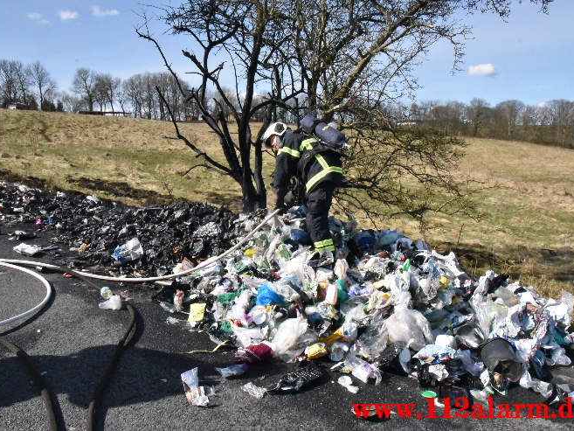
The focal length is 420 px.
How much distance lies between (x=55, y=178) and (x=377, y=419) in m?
15.9

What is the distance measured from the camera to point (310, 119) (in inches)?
188

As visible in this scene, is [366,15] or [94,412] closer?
[94,412]

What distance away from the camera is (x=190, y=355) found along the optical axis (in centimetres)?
342

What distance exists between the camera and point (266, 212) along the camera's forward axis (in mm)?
5706

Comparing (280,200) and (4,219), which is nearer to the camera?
(280,200)

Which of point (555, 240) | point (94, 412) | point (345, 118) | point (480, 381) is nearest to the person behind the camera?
point (94, 412)

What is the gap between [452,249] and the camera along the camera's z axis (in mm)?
10337

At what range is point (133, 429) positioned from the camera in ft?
8.37

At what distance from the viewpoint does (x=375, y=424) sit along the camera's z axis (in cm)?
269

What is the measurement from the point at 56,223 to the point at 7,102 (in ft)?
203

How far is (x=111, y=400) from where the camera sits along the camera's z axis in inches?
110

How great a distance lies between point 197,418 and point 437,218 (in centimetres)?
1513

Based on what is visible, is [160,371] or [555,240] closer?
[160,371]

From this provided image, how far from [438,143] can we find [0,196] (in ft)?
28.1

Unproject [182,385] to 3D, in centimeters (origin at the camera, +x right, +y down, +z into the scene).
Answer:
(-75, 122, 299)

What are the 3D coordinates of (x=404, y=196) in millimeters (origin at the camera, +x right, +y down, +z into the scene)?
(2133, -350, 7629)

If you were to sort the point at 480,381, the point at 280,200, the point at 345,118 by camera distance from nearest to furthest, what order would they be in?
the point at 480,381, the point at 280,200, the point at 345,118

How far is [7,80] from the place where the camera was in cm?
6148

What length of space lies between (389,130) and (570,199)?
66.4 ft

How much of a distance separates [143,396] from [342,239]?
2.92 meters

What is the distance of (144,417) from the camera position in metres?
2.65

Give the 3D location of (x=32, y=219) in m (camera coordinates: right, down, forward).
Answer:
(-4.44, 0.08, 7.30)
